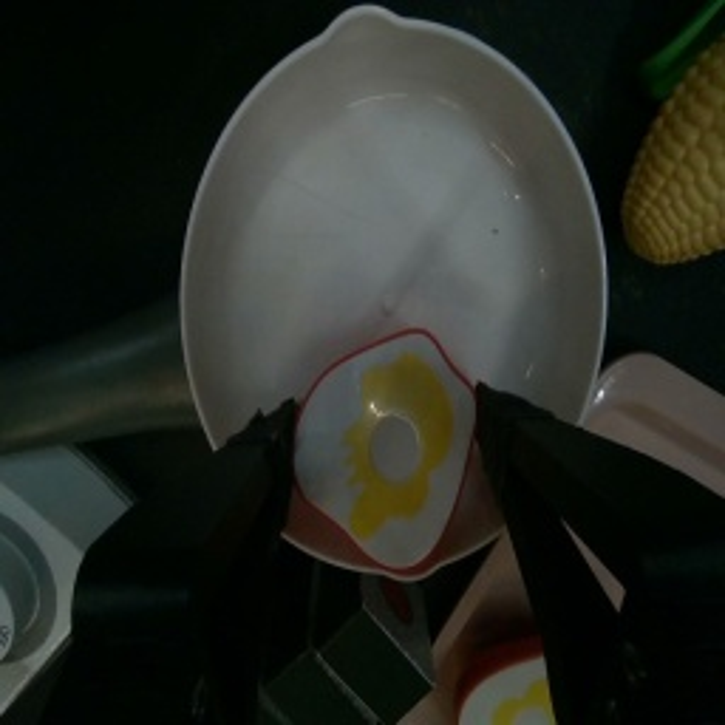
(1) What's the distance to point [488, 528] from the camera position (m)? Format: JSON
Solution: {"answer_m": 0.129}
(2) What's the distance from my viewpoint to point [581, 35] (m)? Format: JSON
Solution: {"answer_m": 0.134}
(3) What distance separates point [103, 210] from the camera (m)? Format: JSON
Solution: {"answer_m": 0.149}
(4) If you measured straight from point [488, 528] to point [681, 171] with a ruler, what would you get (m)? Format: JSON
Solution: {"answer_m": 0.090}
